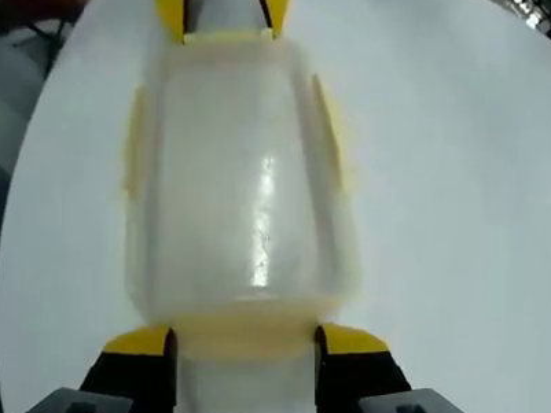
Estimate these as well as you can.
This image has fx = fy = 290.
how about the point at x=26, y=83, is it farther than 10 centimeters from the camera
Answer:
Yes.
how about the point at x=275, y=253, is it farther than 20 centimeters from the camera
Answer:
No.
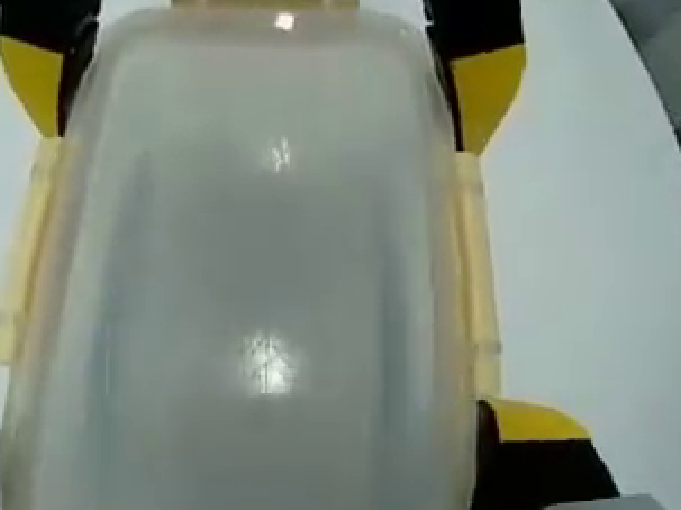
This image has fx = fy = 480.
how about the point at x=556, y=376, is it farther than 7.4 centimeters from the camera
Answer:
Yes.
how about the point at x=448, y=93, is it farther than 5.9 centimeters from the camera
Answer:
Yes.
